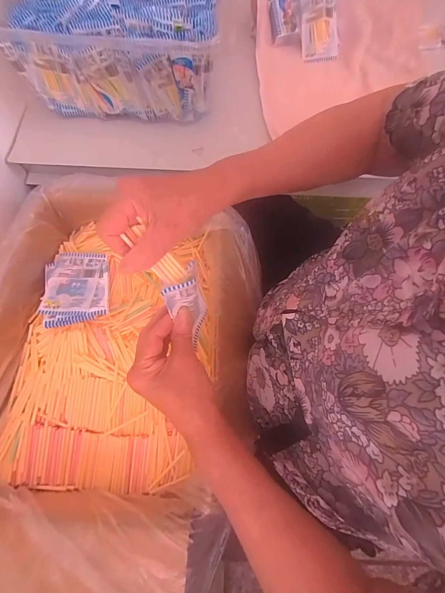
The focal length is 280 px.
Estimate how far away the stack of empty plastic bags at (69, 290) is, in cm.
39.9
